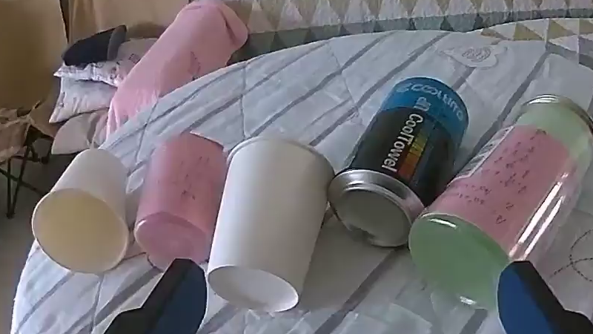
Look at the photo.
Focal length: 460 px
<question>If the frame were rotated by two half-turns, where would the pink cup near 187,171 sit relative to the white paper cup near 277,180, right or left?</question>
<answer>left</answer>
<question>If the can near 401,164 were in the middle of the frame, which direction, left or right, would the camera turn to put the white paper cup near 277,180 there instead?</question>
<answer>left</answer>
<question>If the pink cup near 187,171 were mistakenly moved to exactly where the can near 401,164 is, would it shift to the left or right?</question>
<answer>right</answer>
